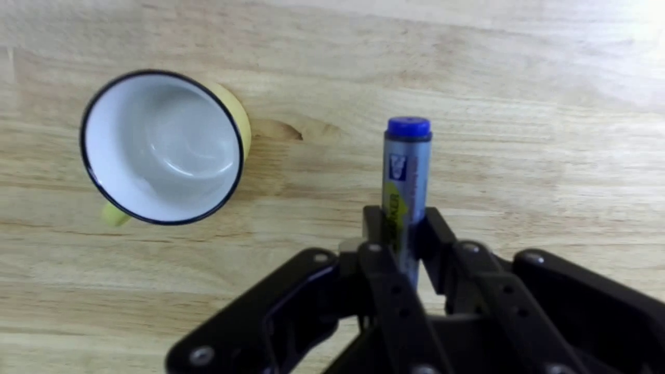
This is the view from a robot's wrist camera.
### How far off is the blue-ended marker pen at pixel 406,195 from whoever took this picture (cm)?
15

### What's the spatial distance between point 564,266 and the blue-ended marker pen at pixel 406,195 (cm)?
6

### How far into the scene is point 483,174, counting from the camera (cm)?
35

### Distance of point 36,84 from the lens (cm)?
30

### How far off is point 564,266 from whoever took this picture (cm)?
12

### From the camera, how far is point 417,344 (cm)?
8

### distance from camera to point 595,134 (cm)?
34

### Checking: how far is point 36,84 from point 37,196 (cm)?
9

